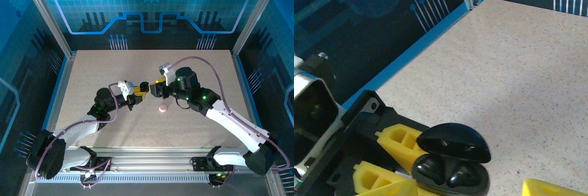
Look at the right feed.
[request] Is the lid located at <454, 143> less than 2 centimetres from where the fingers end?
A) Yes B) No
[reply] B) No
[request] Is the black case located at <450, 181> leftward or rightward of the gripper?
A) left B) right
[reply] A) left
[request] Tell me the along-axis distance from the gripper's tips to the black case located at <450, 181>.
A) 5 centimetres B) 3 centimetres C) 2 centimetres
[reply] B) 3 centimetres
